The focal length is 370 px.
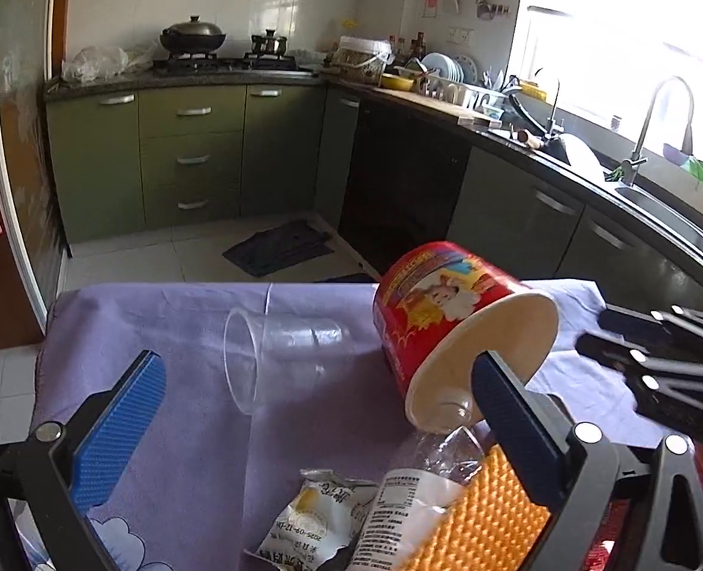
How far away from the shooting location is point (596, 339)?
191 millimetres

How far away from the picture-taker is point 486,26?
1.346m

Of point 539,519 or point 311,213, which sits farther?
point 311,213

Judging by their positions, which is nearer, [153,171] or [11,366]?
[11,366]

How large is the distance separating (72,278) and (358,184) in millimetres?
1344

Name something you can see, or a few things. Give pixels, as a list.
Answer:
- clear plastic cup (285,349)

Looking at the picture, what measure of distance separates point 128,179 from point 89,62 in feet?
2.006

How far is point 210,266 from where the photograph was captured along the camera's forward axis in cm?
152.6

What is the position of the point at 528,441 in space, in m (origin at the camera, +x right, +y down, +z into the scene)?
(0.044, 0.039, 0.078)

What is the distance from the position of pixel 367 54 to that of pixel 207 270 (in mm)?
1185

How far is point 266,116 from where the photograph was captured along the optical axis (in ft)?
4.936

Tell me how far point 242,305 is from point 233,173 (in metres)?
1.436

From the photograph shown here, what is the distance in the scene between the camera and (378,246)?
1.556m

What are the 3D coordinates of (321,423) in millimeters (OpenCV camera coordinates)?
(-21, 105, 268)

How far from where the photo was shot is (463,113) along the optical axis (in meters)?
1.116

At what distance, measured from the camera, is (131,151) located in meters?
1.258

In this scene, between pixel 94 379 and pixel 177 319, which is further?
pixel 177 319

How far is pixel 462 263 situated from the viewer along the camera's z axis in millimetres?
263
